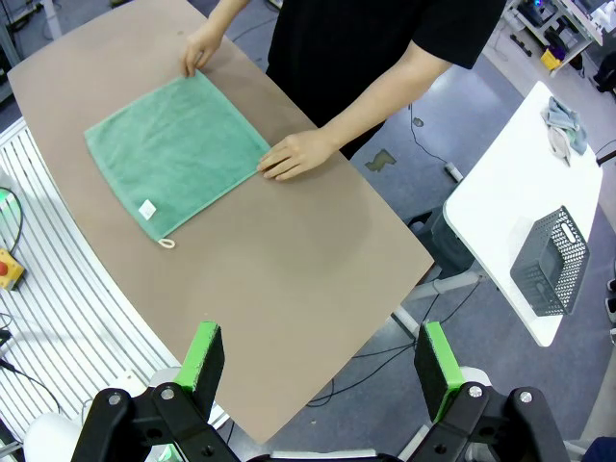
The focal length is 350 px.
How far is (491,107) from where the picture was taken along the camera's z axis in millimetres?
2555

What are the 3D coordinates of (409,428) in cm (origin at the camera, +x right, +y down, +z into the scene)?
(53.1, 100.7, 160.9)

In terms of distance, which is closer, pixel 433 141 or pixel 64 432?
pixel 64 432

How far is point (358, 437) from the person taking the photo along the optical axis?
153.5 centimetres

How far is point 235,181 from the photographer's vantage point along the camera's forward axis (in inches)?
29.75

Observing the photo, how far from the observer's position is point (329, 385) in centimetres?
157.7

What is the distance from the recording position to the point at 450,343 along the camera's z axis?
1.807 m

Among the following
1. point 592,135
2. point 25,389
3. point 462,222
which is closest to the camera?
point 25,389

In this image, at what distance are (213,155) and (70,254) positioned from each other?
442 millimetres

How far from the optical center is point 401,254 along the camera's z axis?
827mm

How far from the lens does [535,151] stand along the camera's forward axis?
1.147 m

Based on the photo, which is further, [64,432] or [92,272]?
[92,272]

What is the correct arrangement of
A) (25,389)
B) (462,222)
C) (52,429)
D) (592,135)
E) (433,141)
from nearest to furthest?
1. (52,429)
2. (25,389)
3. (462,222)
4. (433,141)
5. (592,135)

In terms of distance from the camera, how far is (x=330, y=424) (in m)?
1.523

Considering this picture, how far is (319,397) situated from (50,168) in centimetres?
144.2

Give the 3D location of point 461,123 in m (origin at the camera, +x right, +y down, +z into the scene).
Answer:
(1.138, -0.861, 2.346)

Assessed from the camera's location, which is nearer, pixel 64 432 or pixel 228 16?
pixel 64 432

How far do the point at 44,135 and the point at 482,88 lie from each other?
311.5 cm

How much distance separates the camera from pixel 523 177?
1070 mm

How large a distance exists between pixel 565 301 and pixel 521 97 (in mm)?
2780

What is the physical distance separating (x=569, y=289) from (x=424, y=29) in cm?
95.4

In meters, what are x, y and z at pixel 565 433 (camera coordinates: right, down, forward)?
(2.017, 1.534, 1.889)

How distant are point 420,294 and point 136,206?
115.7 cm
